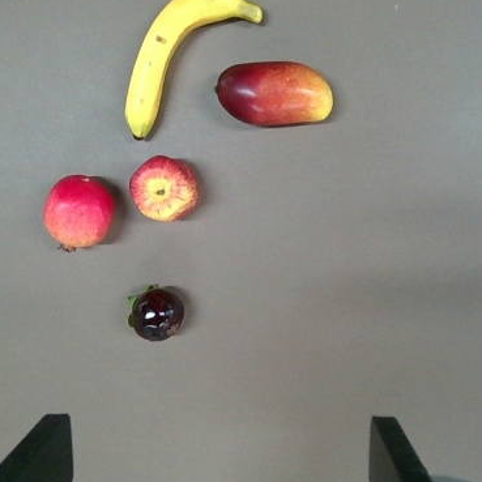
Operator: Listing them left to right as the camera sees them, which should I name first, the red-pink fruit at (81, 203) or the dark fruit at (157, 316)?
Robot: the red-pink fruit
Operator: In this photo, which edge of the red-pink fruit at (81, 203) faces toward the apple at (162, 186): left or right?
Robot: right
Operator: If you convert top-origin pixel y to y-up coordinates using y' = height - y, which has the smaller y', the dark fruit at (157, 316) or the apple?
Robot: the dark fruit
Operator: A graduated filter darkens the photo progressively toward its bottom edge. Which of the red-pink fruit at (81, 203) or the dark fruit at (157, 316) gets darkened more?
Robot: the dark fruit
